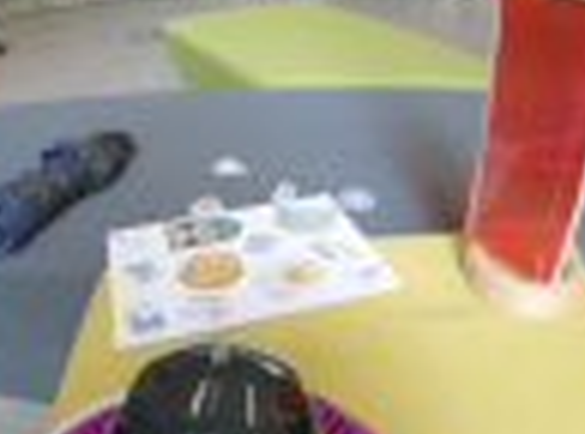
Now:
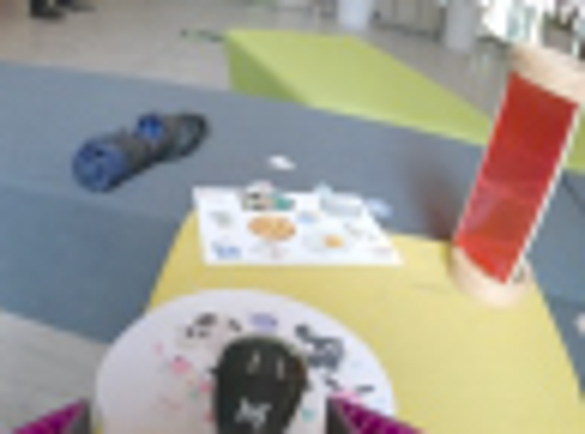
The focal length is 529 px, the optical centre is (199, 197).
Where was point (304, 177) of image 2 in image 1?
[259, 182]
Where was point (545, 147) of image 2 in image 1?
[576, 75]
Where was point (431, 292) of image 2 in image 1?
[446, 320]
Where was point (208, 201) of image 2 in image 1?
[125, 250]
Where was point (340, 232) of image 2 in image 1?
[307, 256]
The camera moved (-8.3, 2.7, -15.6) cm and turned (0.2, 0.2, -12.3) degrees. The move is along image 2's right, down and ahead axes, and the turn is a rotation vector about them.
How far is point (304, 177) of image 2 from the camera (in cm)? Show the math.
Match in image 1: (259, 182)
Lens distortion: small
With the camera's turn undone = (259, 182) rotated by (-0.2, -0.2, 12.3) degrees = (259, 197)
Shift in x = 259 - 304 = -45 px
Pixels from centre = 259 - 199 = 60 px
Depth = (focal length * move right - pixels from centre * move ahead) / shift = (529 * (-8.3) - 60 * (-15.6)) / (-45) = (-4390.7 - (-936)) / (-45) = -3454.7 / (-45) = 76.8 cm
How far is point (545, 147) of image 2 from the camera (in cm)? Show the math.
Match in image 1: (576, 75)
Lens distortion: too large to triangulate
Depth by eye: about 39.9 cm
